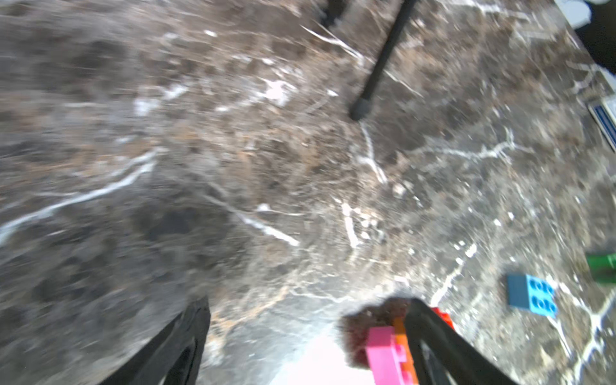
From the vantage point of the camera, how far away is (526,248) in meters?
0.261

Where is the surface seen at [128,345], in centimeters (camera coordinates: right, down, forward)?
(-11.3, 9.6, 14.0)

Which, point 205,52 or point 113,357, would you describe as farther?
point 205,52

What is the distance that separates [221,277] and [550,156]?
47.6 centimetres

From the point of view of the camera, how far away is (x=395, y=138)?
24.9 cm

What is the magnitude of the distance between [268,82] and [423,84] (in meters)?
0.210

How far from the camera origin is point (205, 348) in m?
0.150

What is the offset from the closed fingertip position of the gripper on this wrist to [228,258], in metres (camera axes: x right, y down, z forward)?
(-0.058, 0.002, 0.074)

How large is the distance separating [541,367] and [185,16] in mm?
494

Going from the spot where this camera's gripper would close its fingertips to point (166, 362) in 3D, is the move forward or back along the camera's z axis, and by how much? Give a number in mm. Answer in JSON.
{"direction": "back", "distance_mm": 27}

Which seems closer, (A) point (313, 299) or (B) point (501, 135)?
(A) point (313, 299)

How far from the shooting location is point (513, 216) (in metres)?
0.268

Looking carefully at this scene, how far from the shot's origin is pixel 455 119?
11.28 inches

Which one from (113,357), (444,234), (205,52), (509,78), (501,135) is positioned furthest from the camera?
(509,78)

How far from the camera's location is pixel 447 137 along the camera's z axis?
27.3 cm

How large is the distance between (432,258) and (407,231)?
3.6 centimetres

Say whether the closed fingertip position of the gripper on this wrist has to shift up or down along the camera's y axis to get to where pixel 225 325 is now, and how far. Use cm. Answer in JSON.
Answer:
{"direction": "down", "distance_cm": 4.4}

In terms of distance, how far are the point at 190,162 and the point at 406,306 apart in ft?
0.743

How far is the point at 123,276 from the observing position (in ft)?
0.486

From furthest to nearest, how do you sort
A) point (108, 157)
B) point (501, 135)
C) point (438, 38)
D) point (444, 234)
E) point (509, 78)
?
1. point (509, 78)
2. point (438, 38)
3. point (501, 135)
4. point (444, 234)
5. point (108, 157)

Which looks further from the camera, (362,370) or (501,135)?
(501,135)

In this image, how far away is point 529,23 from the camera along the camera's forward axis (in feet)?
1.391

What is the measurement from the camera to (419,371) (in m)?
0.084

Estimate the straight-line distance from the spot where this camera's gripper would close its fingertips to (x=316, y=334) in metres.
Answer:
0.098

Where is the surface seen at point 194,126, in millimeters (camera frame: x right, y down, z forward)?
(-95, -49, 189)

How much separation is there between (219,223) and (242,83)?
129 millimetres

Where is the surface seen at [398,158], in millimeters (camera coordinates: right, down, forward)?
(108, -30, 243)
